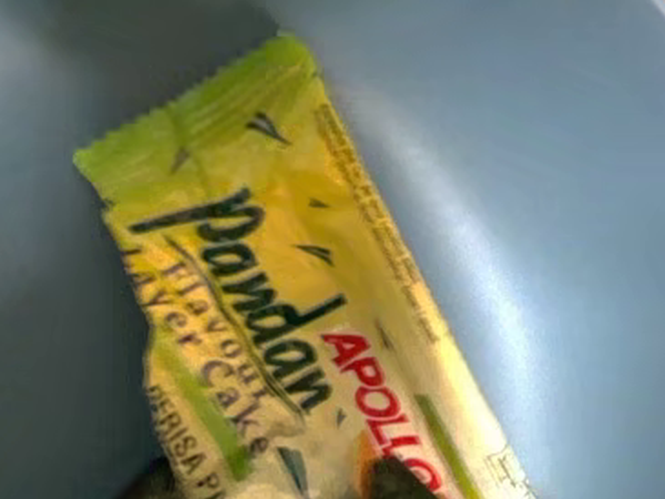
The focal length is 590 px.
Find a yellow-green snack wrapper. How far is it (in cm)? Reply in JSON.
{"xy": [308, 377], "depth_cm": 8.3}
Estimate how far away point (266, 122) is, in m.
0.09
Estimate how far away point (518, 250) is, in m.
0.11
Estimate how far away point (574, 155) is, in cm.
9.7
